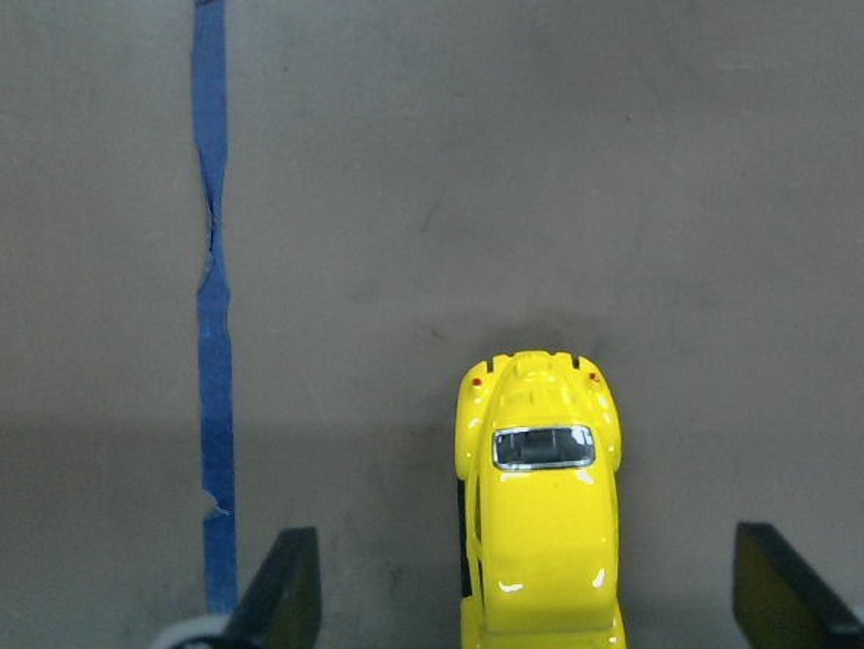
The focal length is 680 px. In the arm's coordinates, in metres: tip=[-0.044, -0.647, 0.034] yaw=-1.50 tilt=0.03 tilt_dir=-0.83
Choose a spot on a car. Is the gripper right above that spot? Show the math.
Car: pixel (540, 532)
Going straight down, the gripper lands at: (524, 547)
Offset right in the picture ≈ 0.003 m
Offset up in the picture ≈ 0.007 m
Picture right, in the arm's axes = (cos(yaw), sin(yaw)) = (cos(-1.50), sin(-1.50)) = (0.071, -0.997)
Picture up, in the arm's axes = (-sin(yaw), cos(yaw)) = (0.997, 0.071)
Move = offset right * picture right + offset up * picture up = 0.003 * (0.071, -0.997) + 0.007 * (0.997, 0.071) = (0.007, -0.002) m
Goal = tip + move = (-0.044, -0.647) + (0.007, -0.002) = (-0.037, -0.649) m
Length of the move = sqrt(0.007^2 + (-0.002)^2) = 0.007 m
Lined up (within 0.02 m)? 0.007 < 0.02, so yes
